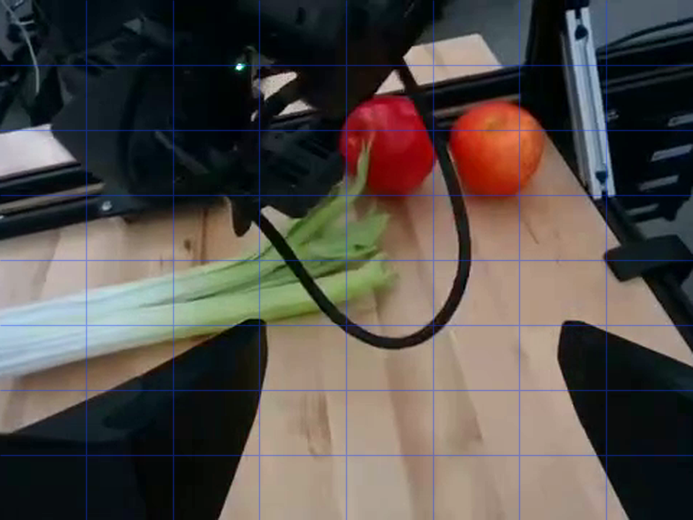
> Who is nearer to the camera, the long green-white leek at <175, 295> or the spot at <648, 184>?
The long green-white leek at <175, 295>.
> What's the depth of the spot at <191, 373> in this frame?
Around 7.7 cm.
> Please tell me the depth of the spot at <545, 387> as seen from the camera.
Around 29.4 cm.
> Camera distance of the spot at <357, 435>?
Around 29.6 cm.
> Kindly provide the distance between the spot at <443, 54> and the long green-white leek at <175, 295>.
Around 41.5 cm.
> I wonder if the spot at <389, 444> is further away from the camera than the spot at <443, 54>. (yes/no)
No.
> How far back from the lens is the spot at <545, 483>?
Around 26.1 cm.
